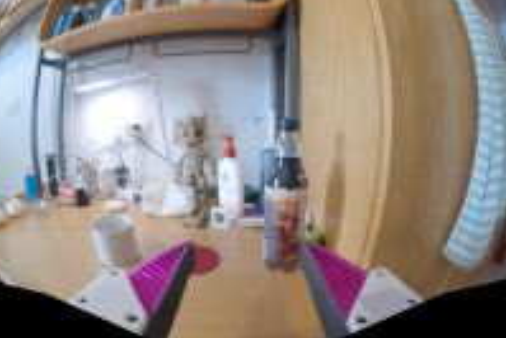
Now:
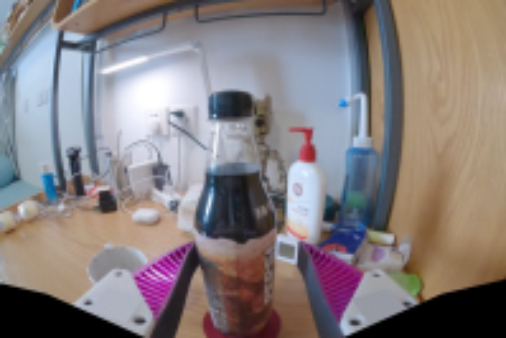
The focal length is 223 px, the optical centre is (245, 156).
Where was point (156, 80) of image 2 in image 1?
[118, 98]
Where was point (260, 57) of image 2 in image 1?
[200, 83]
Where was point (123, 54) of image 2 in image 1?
[93, 76]
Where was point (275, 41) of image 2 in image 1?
[212, 71]
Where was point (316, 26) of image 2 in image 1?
[245, 58]
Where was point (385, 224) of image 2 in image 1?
hidden
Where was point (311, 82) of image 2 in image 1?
[238, 102]
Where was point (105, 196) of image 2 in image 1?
[81, 193]
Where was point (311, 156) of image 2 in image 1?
[232, 154]
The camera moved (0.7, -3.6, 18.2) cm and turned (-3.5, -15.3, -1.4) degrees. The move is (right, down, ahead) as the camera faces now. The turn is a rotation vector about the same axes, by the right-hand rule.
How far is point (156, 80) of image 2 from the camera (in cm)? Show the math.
In image 1: (118, 98)
Lens distortion: too large to triangulate
Depth ≈ 61.3 cm
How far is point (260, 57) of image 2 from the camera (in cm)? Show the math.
In image 1: (200, 83)
Lens distortion: too large to triangulate
Depth ≈ 55.1 cm
